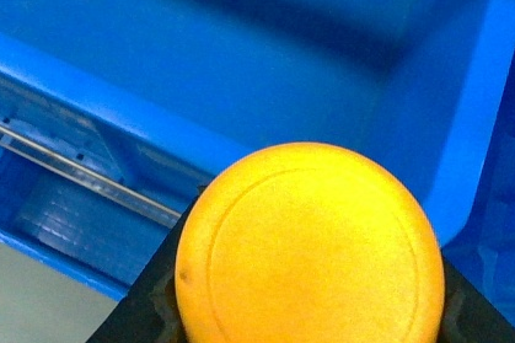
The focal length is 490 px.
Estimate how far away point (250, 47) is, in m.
0.379
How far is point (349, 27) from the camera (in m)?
0.390
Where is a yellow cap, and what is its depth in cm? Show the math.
Location: (311, 268)
Edges: (177, 263), (441, 263)
Apparent span = 441 - 177 = 264 px
True span ≈ 3.7 cm
Depth = focal length × true span / apparent span = 490 × 3.7 / 264 = 6.9 cm
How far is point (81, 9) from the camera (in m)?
0.380
